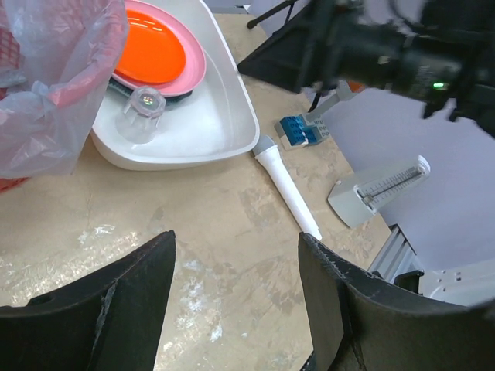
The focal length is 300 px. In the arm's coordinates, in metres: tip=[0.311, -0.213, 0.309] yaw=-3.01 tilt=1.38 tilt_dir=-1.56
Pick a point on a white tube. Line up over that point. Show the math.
White tube: pixel (271, 158)
Where the gripper would land: (111, 305)
Gap right in the picture ≈ 0.226 m
Gap up in the picture ≈ 0.279 m
Picture right, in the arm's axes = (cos(yaw), sin(yaw)) = (cos(-3.01), sin(-3.01)) = (-0.991, -0.131)
Picture up, in the arm's axes = (-sin(yaw), cos(yaw)) = (0.131, -0.991)
Move = gap right × picture right + gap up × picture up = 0.226 × (-0.991, -0.131) + 0.279 × (0.131, -0.991) = (-0.187, -0.306) m
Goal = tip + move = (0.311, -0.213) + (-0.187, -0.306) = (0.124, -0.519) m
Length of the move = √((-0.187)² + (-0.306)²) = 0.359 m
Already lined up (within 0.02 m)? 0.359 ≥ 0.02, so no
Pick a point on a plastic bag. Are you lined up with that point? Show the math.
Plastic bag: pixel (66, 52)
Where the gripper would land: (111, 305)
Gap right in the picture ≈ -0.118 m
Gap up in the picture ≈ 0.208 m
Picture right, in the arm's axes = (cos(yaw), sin(yaw)) = (cos(-3.01), sin(-3.01)) = (-0.991, -0.131)
Picture up, in the arm's axes = (-sin(yaw), cos(yaw)) = (0.131, -0.991)
Move = gap right × picture right + gap up × picture up = -0.118 × (-0.991, -0.131) + 0.208 × (0.131, -0.991) = (0.144, -0.191) m
Goal = tip + move = (0.311, -0.213) + (0.144, -0.191) = (0.455, -0.404) m
Length of the move = √(0.144² + (-0.191)²) = 0.239 m
Lined up (within 0.02 m)? 0.239 ≥ 0.02, so no
